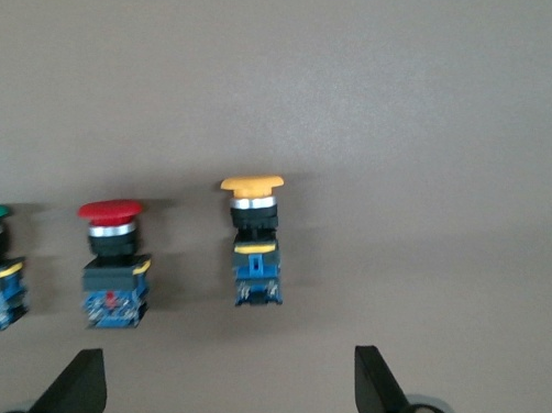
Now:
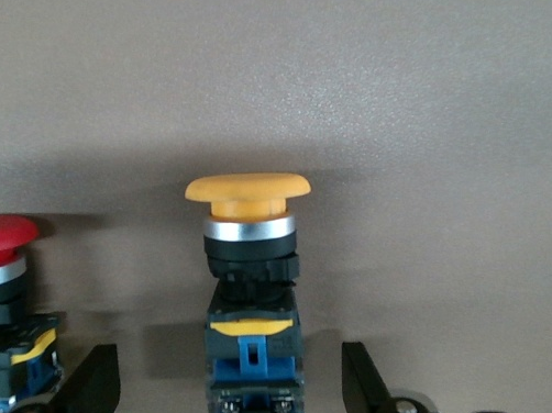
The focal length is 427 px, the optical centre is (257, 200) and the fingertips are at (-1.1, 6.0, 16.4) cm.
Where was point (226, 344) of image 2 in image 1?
[242, 259]
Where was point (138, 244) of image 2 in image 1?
[192, 215]
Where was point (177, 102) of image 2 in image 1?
[214, 138]
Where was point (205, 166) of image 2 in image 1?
[228, 172]
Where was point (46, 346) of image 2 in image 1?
[146, 268]
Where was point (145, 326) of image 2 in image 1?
[196, 260]
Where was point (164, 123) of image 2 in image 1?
[206, 149]
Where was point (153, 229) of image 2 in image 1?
[201, 206]
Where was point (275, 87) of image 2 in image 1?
[266, 129]
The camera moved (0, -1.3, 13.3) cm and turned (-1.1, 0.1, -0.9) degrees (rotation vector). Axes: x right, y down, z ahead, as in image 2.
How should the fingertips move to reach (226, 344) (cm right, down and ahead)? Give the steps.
Match in image 1: (242, 259)
Lens distortion: small
Without the rotation = (242, 259) rotated by (1.1, -0.1, 0.9) degrees = (240, 250)
Disparity in y = 250 − 344 = -94 px
Pixels from centre = 250 − 200 = 50 px
Depth = (focal length × move down − pixels from centre × move ahead) ÷ disparity = (427 × (-1.3) − 50 × 13.3) ÷ (-94) = (-555.1 − 665) ÷ (-94) = -1220.1 ÷ (-94) = 13.0 cm
Right of the camera = (x − centre x) × depth ÷ focal length = (226 − 257) × 13.0 ÷ 427 = -0.9 cm
Down from the camera = (y − centre y) × depth ÷ focal length = (344 − 200) × 13.0 ÷ 427 = 4.4 cm
Offset = (right, down, depth) − fingertips = (-0.9, 4.4, 13.0) − (-1.1, 6.0, 16.4) = (0.2, -1.6, -3.4) cm
Would closing now pinch that exact spot? no
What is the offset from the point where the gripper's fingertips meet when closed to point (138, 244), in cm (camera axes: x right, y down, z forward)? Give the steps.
Match in image 1: (192, 215)
Lens distortion: small
Without the rotation = (192, 215) rotated by (1.1, -0.1, 0.9) degrees = (191, 206)
Disparity in x = 191 − 138 = 53 px
Pixels from centre = 191 − 257 = -66 px
Depth = (focal length × move right − pixels from centre × move ahead) ÷ disparity = (427 × 0 − (-66) × 13.3) ÷ 53 = (0 − (-877.8)) ÷ 53 = 877.8 ÷ 53 = 16.6 cm
Right of the camera = (x − centre x) × depth ÷ focal length = (138 − 257) × 16.6 ÷ 427 = -4.6 cm
Down from the camera = (y − centre y) × depth ÷ focal length = (244 − 200) × 16.6 ÷ 427 = 1.7 cm
Offset = (right, down, depth) − fingertips = (-4.6, 1.7, 16.6) − (-1.1, 6.0, 16.4) = (-3.5, -4.3, 0.2) cm
Would closing now pinch that exact spot? no
